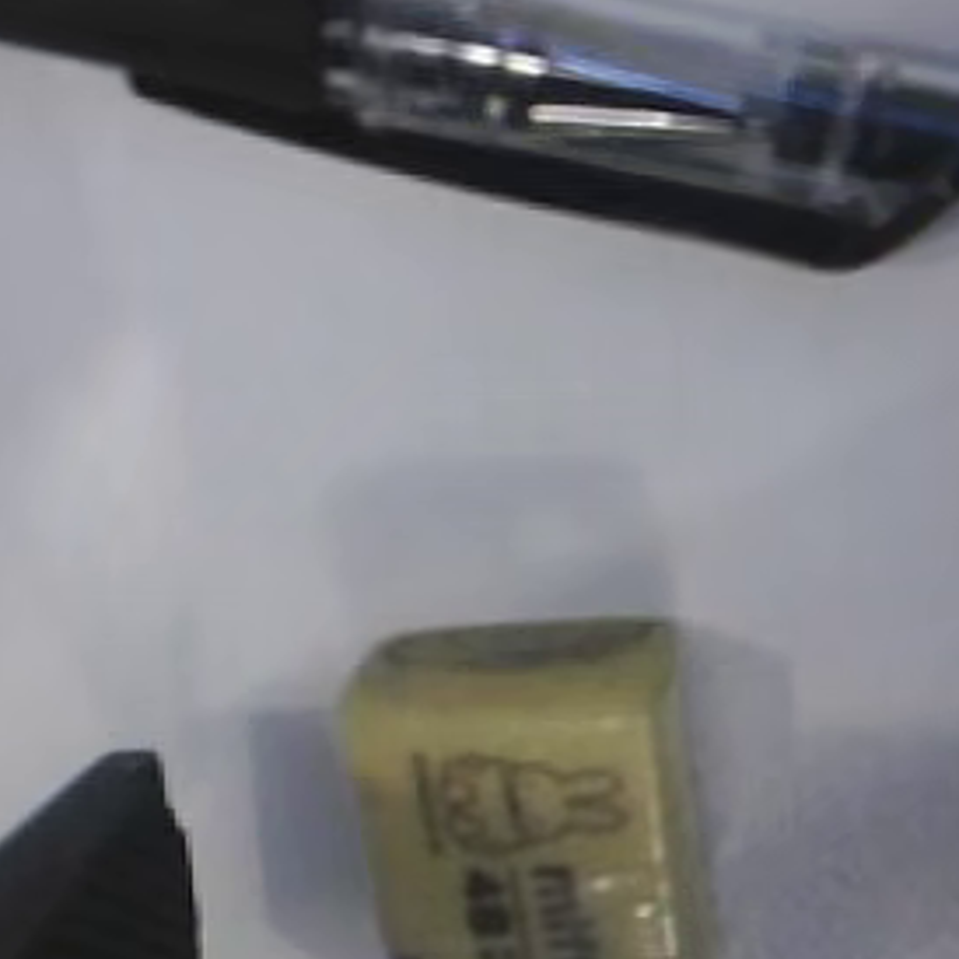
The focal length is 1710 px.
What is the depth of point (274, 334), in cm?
11.4
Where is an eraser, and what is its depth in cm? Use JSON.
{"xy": [540, 855], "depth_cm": 11.2}
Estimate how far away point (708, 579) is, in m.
0.117
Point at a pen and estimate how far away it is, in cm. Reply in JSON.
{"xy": [400, 50], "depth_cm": 9.7}
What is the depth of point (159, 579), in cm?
12.2
